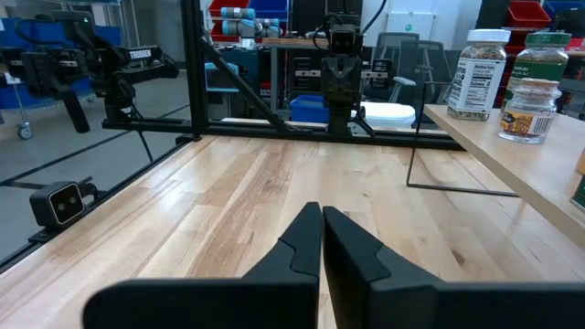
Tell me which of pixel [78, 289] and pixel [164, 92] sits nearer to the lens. Pixel [78, 289]
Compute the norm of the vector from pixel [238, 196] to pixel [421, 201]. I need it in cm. Roughly 30.3 centimeters
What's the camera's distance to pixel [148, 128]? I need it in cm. Roughly 80.6 centimeters
